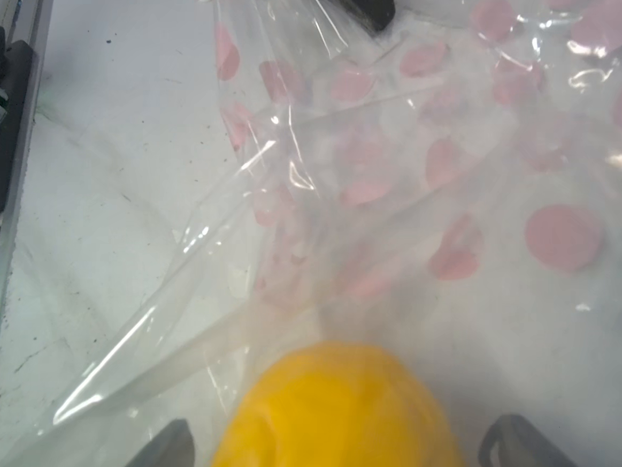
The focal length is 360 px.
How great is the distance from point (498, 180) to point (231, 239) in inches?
4.79

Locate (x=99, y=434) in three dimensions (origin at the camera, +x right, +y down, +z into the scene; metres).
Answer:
(-0.083, 0.075, 0.152)

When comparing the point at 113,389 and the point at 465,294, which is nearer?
the point at 465,294

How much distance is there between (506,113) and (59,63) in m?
0.359

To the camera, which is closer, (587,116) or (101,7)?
(587,116)

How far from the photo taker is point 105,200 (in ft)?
0.723

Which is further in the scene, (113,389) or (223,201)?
(223,201)

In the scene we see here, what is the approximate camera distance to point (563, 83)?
15.2cm

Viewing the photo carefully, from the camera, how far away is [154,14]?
12.39 inches

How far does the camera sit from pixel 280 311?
0.490ft

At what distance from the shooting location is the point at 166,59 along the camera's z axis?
27.4cm

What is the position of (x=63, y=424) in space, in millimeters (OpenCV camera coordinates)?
(-102, 74, 160)

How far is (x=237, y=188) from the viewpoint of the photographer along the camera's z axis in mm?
190

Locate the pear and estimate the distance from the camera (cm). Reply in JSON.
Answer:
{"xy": [336, 452], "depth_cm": 7.6}

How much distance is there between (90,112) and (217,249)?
173mm

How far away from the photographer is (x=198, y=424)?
0.140m

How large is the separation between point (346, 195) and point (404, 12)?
0.122 m

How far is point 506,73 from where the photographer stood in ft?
0.542
